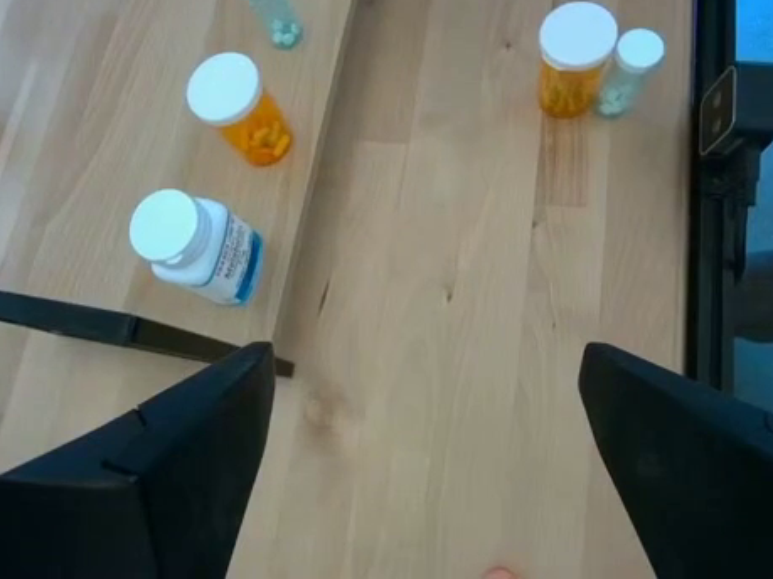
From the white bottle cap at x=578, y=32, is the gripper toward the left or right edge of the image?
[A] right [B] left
[B]
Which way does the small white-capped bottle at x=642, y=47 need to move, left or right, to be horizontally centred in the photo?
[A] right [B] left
[B]
